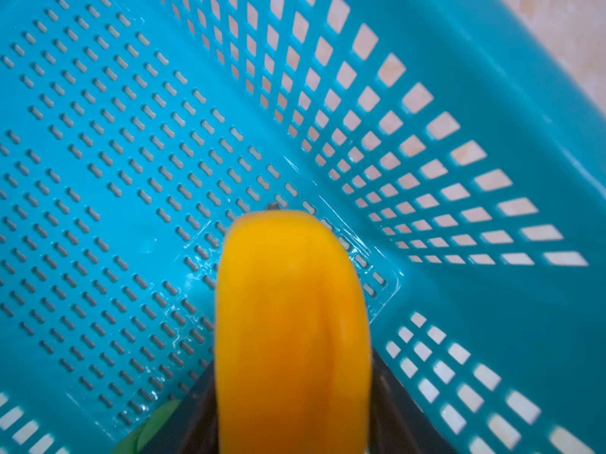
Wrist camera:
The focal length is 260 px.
Operator: Give the depth of the point at <5, 261> relative to the camera. Tell me briefly.
Robot: The depth is 14 cm.
Operator: depth of the point at <192, 232>
Tell me briefly.
Robot: 15 cm from the camera.
Operator: depth of the point at <16, 108>
Tell me briefly.
Robot: It's 14 cm away.
Operator: Could you check if the point at <17, 417> is closer to the camera than 8.5 cm?
Robot: No.
Operator: How far away from the viewer does the point at <15, 277> sit? Tell me briefly.
Robot: The camera is 14 cm from the point at <15, 277>.
Operator: Depth of the point at <146, 430> from the viewer? Tell me briefly.
Robot: Maybe 12 cm.
Operator: Work out how far the point at <192, 232> is from the point at <17, 417>. Tell me briefly.
Robot: Roughly 13 cm.
